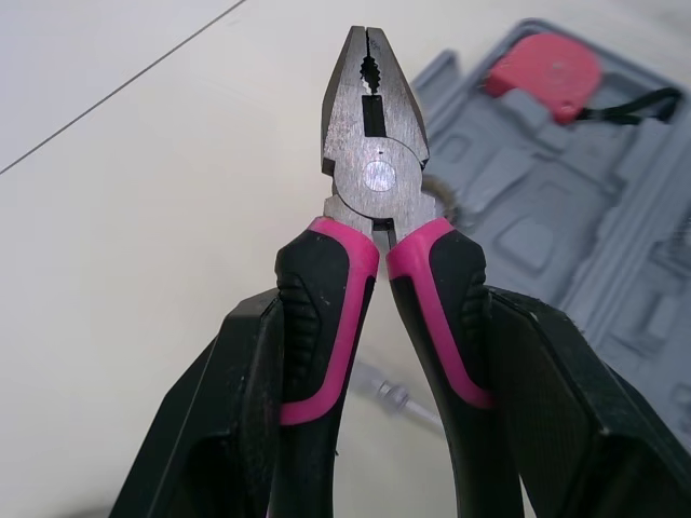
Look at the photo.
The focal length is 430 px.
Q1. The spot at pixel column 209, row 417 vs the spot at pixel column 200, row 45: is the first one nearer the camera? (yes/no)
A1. yes

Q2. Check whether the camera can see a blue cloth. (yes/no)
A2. no

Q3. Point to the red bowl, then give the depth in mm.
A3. I don't see any red bowl in this image.

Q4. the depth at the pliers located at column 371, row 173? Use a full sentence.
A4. The pliers located at column 371, row 173 sit 91 mm from the camera.

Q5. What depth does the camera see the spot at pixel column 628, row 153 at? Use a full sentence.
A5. By my estimate, the spot at pixel column 628, row 153 is 243 mm from the camera.

